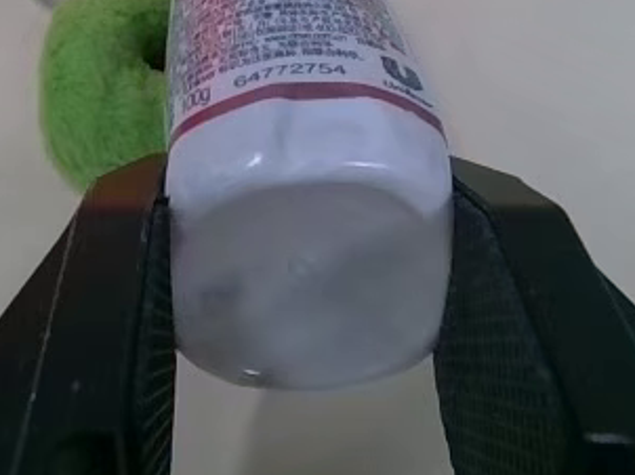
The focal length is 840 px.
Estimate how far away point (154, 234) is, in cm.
7.5
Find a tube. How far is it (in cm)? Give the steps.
Pixel: (284, 43)
Endpoints: (169, 124), (442, 124)
Size in pixels = 442 - 169 = 273 px
Physical size: about 2.8 cm
Distance = focal length * physical size / size in pixels = 840 * 2.8 / 273 = 8.6 cm
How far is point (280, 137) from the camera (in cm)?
7.8
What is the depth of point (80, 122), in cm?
14.4
